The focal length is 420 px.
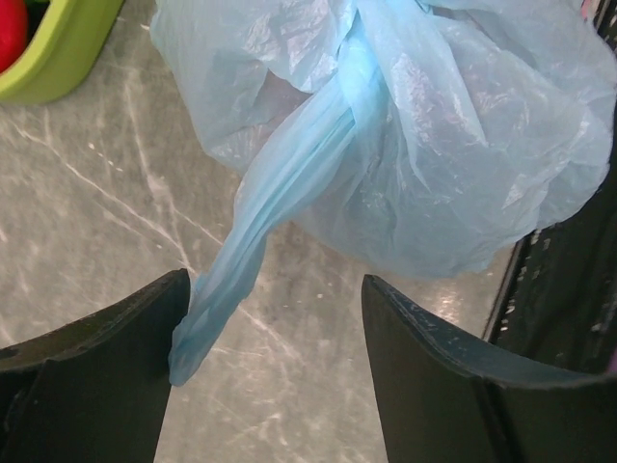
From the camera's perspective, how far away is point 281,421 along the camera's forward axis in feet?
0.991

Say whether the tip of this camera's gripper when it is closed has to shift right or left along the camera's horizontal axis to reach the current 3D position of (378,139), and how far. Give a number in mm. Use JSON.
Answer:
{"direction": "right", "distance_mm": 37}

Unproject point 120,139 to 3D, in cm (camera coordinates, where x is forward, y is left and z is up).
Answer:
(31.4, 14.5, 7.1)

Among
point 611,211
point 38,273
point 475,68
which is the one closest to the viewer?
point 475,68

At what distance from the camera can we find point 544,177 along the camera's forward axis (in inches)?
6.33

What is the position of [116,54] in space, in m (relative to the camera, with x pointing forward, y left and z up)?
(0.316, 0.150, 0.137)

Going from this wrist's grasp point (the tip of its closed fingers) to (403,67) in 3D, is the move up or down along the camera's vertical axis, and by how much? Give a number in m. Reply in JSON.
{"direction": "up", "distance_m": 0.073}

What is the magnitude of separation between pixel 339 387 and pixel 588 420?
0.899 feet

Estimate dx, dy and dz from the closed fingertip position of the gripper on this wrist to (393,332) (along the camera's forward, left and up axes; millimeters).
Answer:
(-42, -34, -7)

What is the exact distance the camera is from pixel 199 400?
30.5 cm

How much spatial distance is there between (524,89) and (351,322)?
197 millimetres

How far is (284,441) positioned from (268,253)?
0.453 feet

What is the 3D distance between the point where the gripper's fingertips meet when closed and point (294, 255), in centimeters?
15.6

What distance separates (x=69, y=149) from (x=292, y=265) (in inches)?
7.73

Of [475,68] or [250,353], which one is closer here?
[475,68]

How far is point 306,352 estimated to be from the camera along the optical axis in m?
0.303

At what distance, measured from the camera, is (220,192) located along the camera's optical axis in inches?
12.17

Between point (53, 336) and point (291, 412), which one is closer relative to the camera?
point (53, 336)

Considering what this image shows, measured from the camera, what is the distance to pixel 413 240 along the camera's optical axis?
0.176 meters

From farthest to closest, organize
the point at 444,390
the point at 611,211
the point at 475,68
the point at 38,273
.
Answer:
1. the point at 38,273
2. the point at 611,211
3. the point at 475,68
4. the point at 444,390

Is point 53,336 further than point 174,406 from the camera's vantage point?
No

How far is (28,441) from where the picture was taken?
0.060 m

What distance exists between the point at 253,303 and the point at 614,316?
9.85 inches

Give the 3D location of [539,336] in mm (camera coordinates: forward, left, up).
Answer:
(294, -161, -73)

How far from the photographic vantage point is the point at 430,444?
79mm

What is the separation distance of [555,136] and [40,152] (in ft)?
1.128

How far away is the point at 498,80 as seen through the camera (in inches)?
5.84
